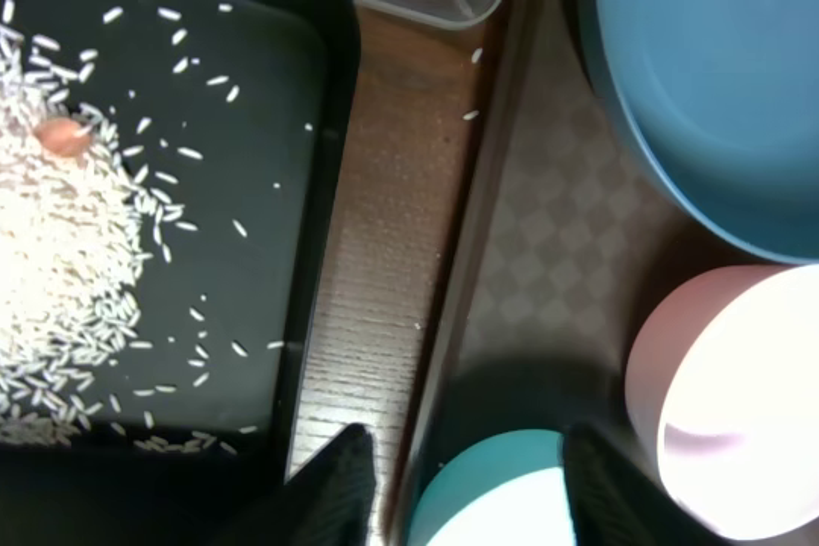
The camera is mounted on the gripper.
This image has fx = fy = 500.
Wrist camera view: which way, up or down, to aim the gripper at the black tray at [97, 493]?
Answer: down
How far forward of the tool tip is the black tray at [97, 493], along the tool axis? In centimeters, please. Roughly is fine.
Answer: 5
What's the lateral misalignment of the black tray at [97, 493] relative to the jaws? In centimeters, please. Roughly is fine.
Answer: left by 13
